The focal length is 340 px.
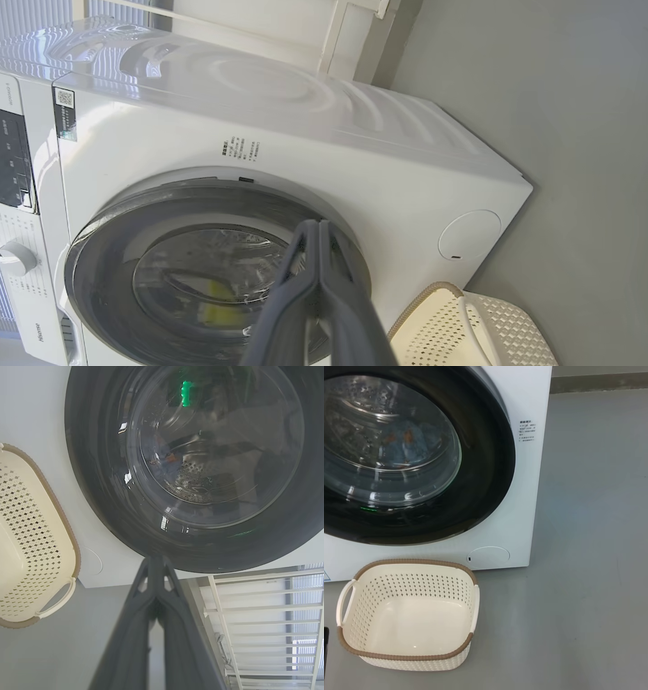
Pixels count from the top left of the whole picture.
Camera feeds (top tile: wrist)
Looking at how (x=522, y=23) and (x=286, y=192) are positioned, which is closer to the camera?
(x=286, y=192)

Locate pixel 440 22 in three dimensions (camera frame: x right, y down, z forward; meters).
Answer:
(0.324, -0.446, 0.943)

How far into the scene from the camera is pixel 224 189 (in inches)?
16.10

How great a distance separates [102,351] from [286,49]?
3.183 ft

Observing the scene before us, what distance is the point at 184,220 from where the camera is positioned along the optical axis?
440mm

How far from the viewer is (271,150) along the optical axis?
0.435m

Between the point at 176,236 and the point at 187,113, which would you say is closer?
the point at 187,113

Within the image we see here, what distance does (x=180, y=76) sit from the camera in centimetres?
48.4

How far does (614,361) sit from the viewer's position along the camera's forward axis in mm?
394

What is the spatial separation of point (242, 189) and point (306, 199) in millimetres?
84

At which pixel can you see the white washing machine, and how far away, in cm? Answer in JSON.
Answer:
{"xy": [295, 127], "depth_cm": 45.2}

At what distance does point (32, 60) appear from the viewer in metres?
0.388

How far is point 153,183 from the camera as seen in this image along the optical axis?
0.421 metres

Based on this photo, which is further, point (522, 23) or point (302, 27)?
point (302, 27)

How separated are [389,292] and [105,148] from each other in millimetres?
495

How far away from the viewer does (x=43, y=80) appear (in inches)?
14.07

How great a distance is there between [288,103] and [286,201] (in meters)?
0.172

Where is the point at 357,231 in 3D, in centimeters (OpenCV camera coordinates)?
(5.0, 7.3, 52.5)

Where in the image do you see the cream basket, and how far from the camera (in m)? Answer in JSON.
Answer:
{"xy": [490, 364], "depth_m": 0.402}
